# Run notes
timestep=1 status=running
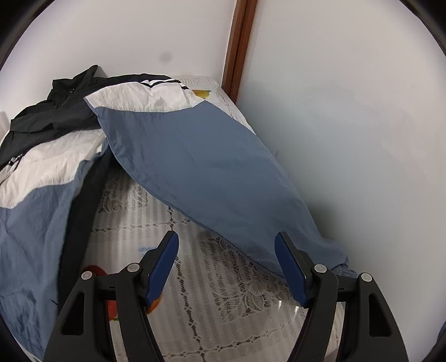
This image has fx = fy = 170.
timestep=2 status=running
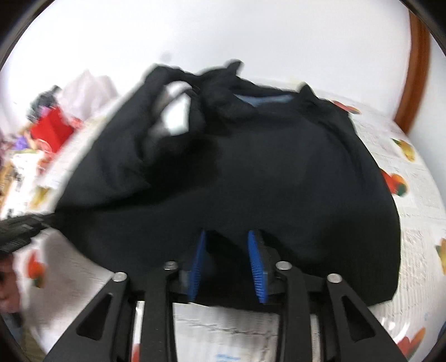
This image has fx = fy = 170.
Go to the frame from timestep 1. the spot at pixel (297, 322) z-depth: 11.1 centimeters.
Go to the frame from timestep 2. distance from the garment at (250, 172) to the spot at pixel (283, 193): 3.6 centimeters.
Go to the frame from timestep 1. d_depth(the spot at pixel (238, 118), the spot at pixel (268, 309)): 16.1 centimeters.
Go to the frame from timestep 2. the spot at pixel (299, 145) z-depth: 17.8 centimeters.
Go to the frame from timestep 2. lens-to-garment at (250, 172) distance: 16.1 centimeters.
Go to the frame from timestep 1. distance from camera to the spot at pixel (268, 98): 35.6 centimeters.
